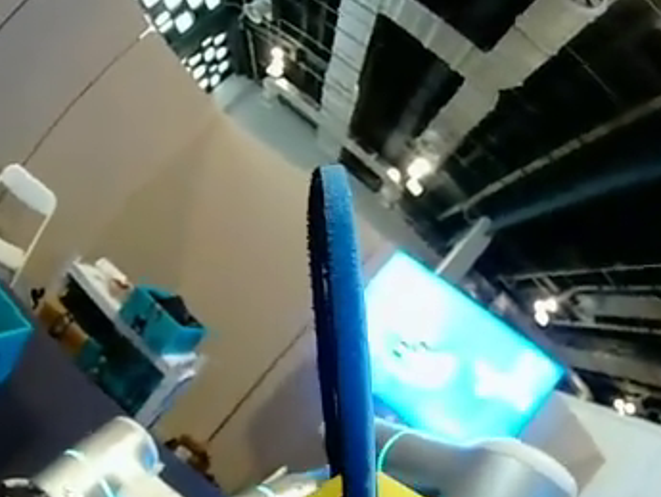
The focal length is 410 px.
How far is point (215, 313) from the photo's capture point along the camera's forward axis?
2319 mm

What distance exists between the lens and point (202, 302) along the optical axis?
7.668ft

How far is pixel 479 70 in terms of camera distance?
4630 millimetres

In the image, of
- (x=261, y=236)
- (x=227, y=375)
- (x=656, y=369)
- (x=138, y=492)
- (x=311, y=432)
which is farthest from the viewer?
(x=656, y=369)

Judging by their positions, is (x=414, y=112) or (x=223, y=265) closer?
(x=223, y=265)

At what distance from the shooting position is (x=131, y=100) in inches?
86.85

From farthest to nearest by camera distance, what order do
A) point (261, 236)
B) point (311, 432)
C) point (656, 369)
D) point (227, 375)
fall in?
point (656, 369) > point (261, 236) > point (227, 375) > point (311, 432)

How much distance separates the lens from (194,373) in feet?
6.13

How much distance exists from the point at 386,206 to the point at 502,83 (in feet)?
15.36

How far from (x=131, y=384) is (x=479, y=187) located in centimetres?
670.8

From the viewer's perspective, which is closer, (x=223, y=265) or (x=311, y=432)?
(x=311, y=432)

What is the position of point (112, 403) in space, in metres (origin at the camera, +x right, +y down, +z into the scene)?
(-0.564, 0.364, 0.867)

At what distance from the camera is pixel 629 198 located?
448.1 centimetres

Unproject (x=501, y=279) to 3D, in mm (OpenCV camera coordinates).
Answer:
(3622, 574, 8108)

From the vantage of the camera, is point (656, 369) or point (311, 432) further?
point (656, 369)

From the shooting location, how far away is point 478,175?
680.4 cm

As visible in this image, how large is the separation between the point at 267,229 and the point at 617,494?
9.512ft

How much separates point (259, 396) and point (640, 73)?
475.3 centimetres

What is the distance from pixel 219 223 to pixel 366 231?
2.950 ft

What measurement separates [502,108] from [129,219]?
200.31 inches

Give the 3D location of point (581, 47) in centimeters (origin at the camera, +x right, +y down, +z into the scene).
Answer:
(270.5, -243.9, 355.1)

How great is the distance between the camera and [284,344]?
7.437 feet

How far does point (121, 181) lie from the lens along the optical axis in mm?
2417
